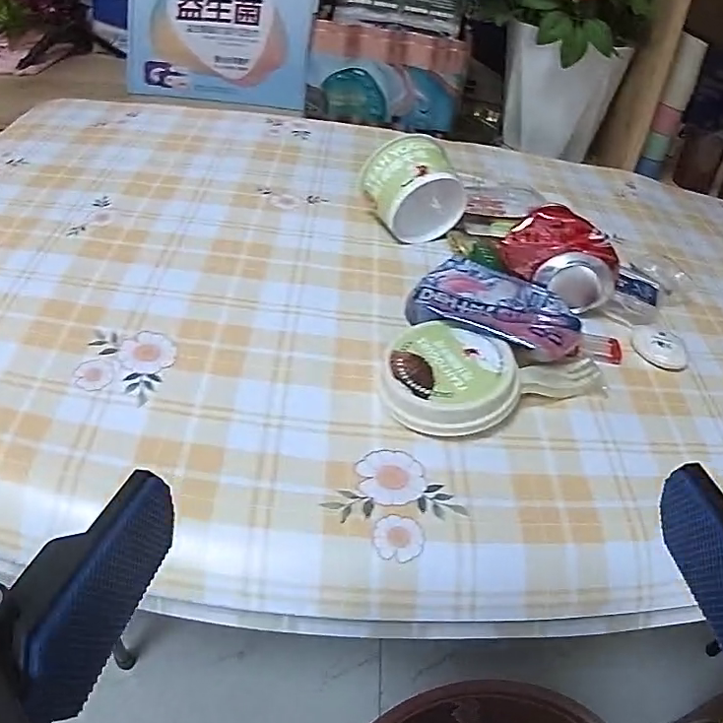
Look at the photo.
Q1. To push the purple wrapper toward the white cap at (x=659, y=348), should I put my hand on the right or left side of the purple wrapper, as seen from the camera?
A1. left

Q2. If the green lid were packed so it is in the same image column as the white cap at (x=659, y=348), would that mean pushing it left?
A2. no

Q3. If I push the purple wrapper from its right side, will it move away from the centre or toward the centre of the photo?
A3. toward the centre

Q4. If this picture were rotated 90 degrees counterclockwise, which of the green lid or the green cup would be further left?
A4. the green cup

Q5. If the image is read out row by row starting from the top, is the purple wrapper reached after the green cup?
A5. yes

